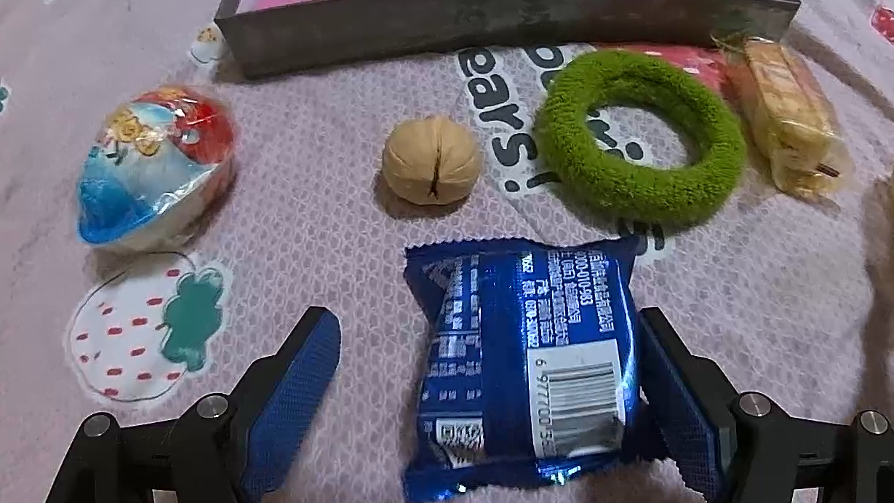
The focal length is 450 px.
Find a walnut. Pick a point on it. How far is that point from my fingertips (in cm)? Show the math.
Where the fingertips would meet: pixel (487, 309), depth ≈ 13.1 cm
Walnut: pixel (430, 167), depth ≈ 13.7 cm
Forward = object depth − fingertip depth = 13.7 − 13.1 = 0.6 cm
Right of the fingertips ≈ -1.7 cm
Down from the fingertips ≈ -4.3 cm
Distance = √(forward² + right² + down²) = √(0.6² + (-1.7)² + (-4.3)²) = 4.7 cm
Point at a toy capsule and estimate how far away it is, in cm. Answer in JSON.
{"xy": [154, 167], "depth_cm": 11.3}
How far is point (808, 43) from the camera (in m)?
0.214
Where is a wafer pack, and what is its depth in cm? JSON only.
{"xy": [785, 115], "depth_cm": 14.2}
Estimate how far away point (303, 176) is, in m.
0.158
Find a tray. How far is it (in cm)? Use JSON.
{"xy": [497, 28], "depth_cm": 19.6}
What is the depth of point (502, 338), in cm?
10.7
